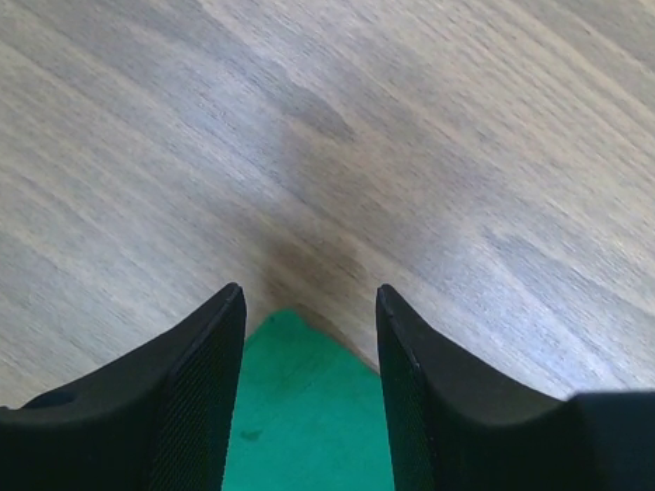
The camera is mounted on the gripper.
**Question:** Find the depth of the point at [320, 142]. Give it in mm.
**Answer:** It's 161 millimetres away.

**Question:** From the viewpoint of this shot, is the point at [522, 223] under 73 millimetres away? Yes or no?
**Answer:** No

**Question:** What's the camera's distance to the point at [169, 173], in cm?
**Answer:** The depth is 16.3 centimetres.

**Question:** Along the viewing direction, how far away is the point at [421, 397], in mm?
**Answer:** Approximately 77 millimetres.

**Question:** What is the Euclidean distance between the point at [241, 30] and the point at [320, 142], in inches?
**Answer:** They're about 1.5 inches apart.

